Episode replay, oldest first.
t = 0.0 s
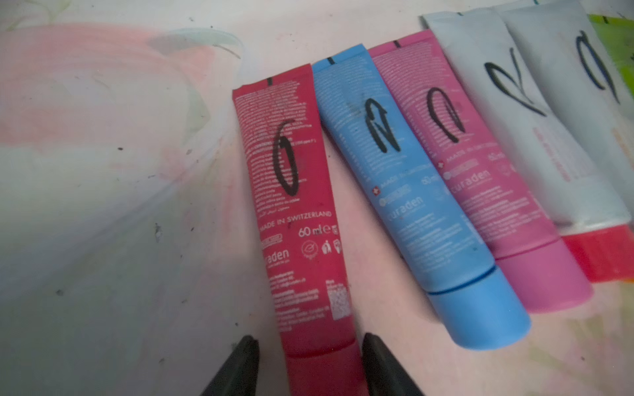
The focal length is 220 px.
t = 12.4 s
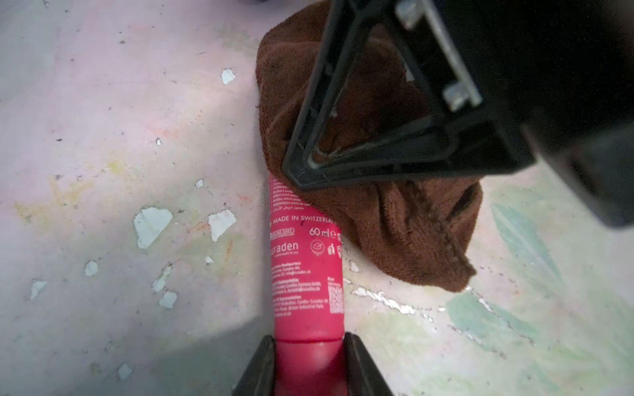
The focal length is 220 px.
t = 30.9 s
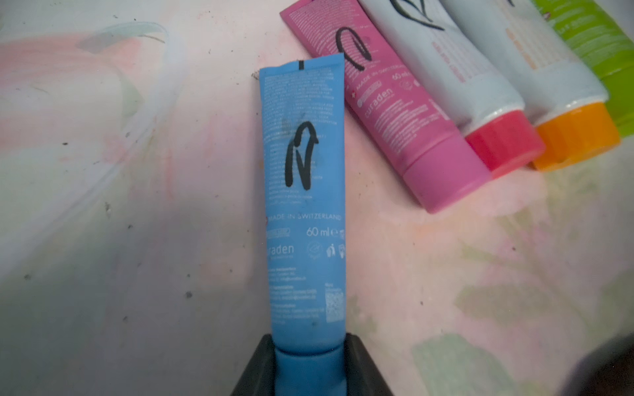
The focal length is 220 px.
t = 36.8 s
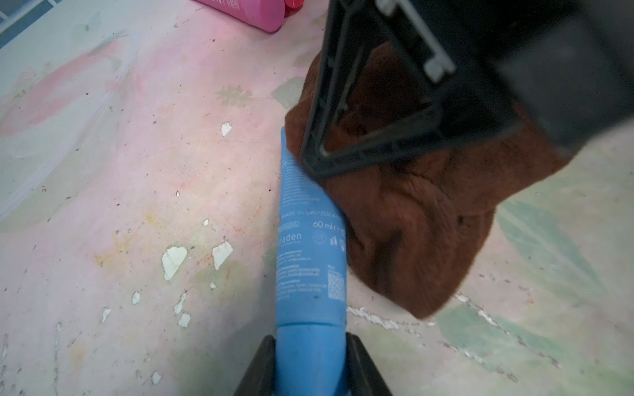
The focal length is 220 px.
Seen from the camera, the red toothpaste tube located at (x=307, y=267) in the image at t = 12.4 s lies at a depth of 91 millimeters.
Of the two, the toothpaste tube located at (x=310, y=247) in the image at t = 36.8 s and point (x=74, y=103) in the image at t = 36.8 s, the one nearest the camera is the toothpaste tube located at (x=310, y=247) in the image at t = 36.8 s.
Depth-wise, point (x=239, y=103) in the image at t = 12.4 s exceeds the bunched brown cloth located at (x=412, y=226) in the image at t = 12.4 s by 55 millimeters.
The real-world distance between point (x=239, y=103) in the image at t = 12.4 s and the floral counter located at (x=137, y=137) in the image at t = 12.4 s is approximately 59 millimeters.
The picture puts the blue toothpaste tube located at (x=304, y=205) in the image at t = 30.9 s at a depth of 89 millimeters.
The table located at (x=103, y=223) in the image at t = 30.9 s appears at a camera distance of 116 millimeters.
